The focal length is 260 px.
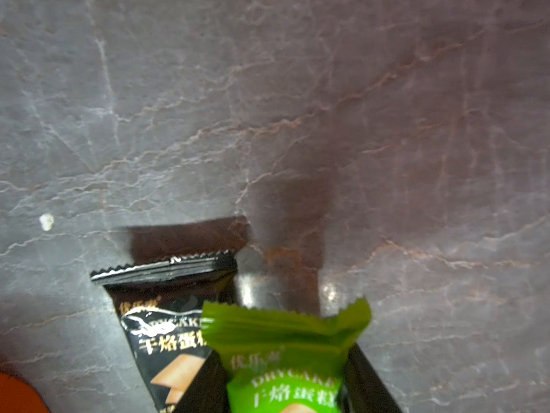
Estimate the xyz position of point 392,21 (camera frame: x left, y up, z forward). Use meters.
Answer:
(-0.040, 0.059, 0.088)

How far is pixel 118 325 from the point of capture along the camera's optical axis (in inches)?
4.96

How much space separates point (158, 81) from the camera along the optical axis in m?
0.094

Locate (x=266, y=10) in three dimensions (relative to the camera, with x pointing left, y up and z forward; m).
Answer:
(0.003, 0.061, 0.087)

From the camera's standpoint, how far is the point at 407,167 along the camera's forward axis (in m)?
0.103

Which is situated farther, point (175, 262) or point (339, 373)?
point (175, 262)

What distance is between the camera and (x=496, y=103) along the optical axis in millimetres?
96

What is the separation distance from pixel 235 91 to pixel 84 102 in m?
0.054

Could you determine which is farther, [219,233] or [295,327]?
[219,233]

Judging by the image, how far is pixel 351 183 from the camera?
10.5 cm

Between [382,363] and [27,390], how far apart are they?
18.3 centimetres

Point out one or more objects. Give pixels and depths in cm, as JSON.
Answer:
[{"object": "black packet", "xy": [165, 334], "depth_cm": 10.7}, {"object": "green packet", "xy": [286, 382], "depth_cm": 8.2}]

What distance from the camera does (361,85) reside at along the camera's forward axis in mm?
94

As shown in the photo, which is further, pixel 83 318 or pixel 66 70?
pixel 83 318

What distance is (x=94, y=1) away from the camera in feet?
0.284

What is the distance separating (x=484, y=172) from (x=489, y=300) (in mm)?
61

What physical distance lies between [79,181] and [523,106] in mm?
173

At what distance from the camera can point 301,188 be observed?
0.346ft
